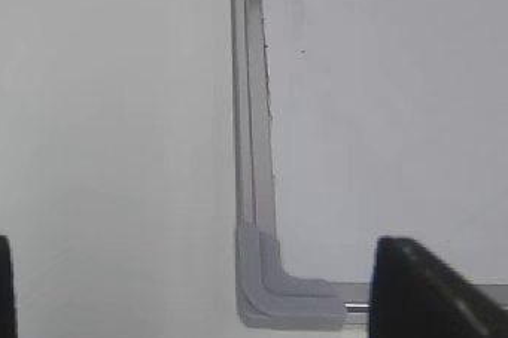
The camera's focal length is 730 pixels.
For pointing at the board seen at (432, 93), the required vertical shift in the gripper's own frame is down.
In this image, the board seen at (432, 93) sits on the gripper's right.
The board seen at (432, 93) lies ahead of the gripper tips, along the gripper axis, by 30.1 cm.
